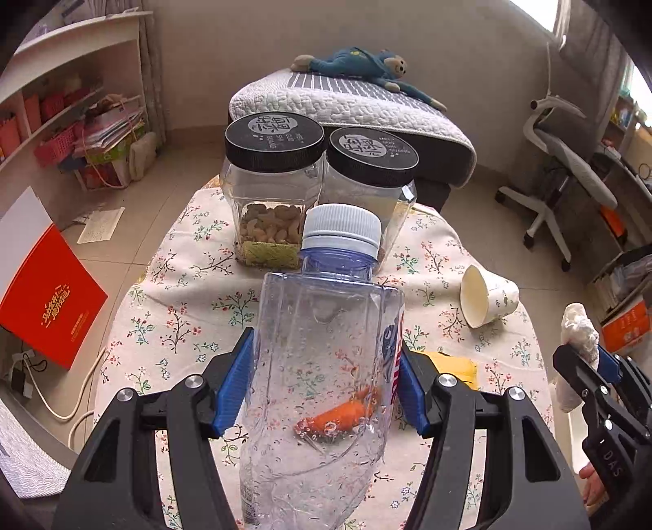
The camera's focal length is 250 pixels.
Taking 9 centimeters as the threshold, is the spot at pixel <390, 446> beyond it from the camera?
yes

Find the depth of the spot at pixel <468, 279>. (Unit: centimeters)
30.3 centimeters

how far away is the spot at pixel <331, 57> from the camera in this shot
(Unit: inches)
22.9 inches

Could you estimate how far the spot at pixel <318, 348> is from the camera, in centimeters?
8.1 centimeters

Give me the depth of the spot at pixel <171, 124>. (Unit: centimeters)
92.2 centimeters

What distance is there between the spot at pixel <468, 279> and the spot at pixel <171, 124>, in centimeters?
133.8 centimeters

